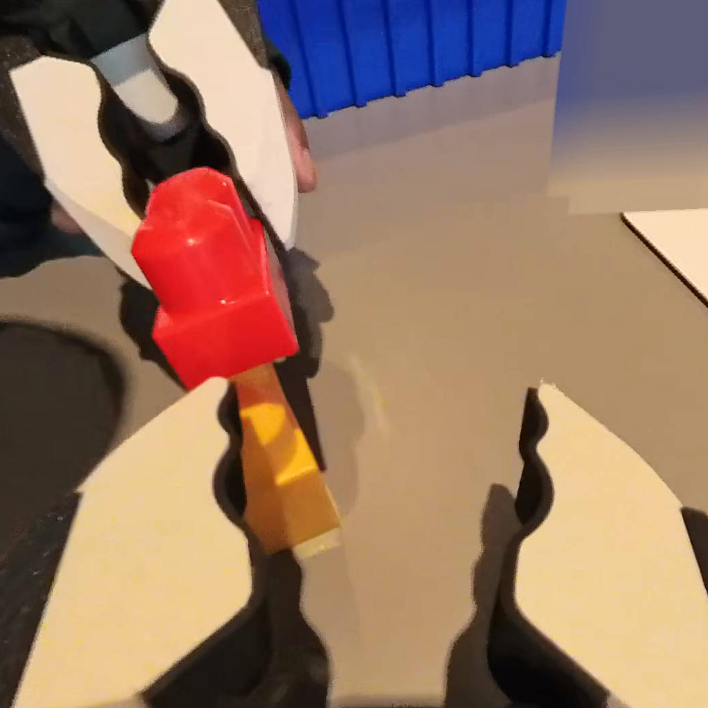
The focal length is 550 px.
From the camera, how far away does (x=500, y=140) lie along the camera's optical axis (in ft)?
1.240

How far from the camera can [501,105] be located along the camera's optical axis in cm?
41.8

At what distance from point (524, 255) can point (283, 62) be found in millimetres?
144

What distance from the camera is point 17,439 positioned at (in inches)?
9.88

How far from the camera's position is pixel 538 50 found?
464 millimetres

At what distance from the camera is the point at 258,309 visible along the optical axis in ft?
0.446

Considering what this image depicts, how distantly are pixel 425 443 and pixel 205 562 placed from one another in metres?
0.145

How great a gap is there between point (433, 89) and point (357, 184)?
14.5 centimetres

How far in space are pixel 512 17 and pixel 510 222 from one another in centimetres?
22.3

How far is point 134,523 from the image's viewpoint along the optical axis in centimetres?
8.3

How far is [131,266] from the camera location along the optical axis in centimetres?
18.4

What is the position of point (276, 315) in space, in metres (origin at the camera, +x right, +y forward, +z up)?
(-0.019, 0.138, 0.008)

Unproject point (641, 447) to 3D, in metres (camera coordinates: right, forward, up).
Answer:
(0.107, 0.194, -0.036)

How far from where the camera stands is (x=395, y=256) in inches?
11.98

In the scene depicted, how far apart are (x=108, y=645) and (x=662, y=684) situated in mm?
67

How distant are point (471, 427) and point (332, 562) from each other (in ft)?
0.249

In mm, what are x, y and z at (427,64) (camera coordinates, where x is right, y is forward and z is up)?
(59, 450, 219)

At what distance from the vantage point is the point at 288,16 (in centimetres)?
40.5
